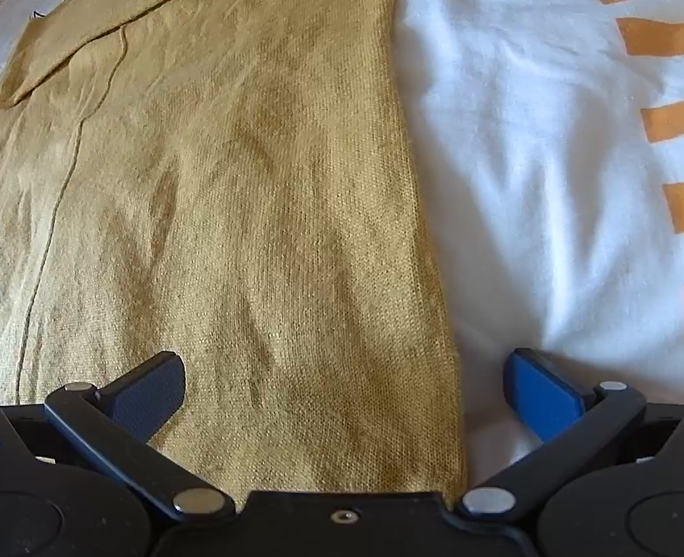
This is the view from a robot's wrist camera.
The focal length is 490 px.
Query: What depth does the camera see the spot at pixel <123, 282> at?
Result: The camera is 0.182 meters from the spot at pixel <123, 282>.
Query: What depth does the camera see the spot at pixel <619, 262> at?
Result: The camera is 0.121 meters from the spot at pixel <619, 262>.
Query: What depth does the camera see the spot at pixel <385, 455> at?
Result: The camera is 0.125 meters from the spot at pixel <385, 455>.
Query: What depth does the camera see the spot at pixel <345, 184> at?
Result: The camera is 0.156 meters from the spot at pixel <345, 184>.
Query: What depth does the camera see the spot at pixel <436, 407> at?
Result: The camera is 0.126 meters from the spot at pixel <436, 407>.
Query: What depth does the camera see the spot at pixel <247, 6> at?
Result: The camera is 0.230 meters from the spot at pixel <247, 6>.
